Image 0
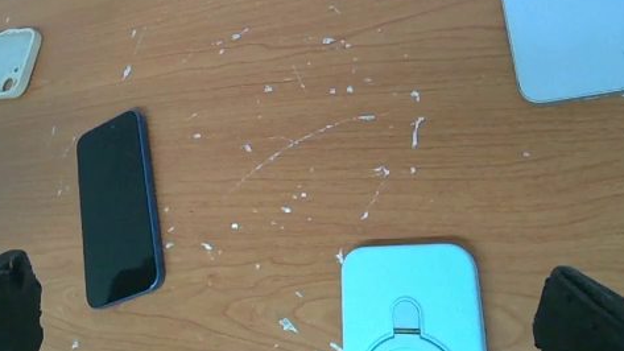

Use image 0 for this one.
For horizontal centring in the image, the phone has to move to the left.
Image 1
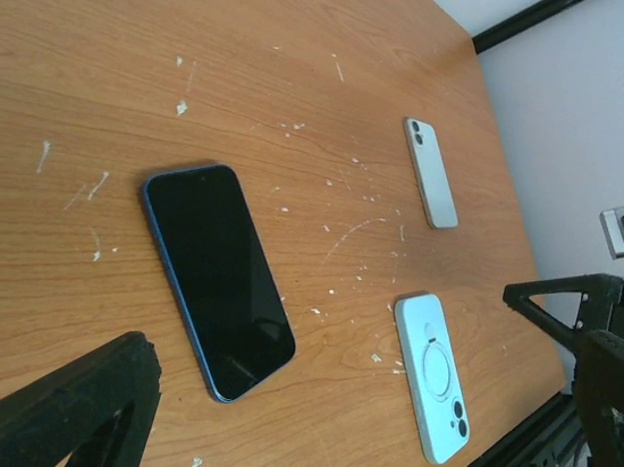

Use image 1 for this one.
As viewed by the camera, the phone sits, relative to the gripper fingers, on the left.
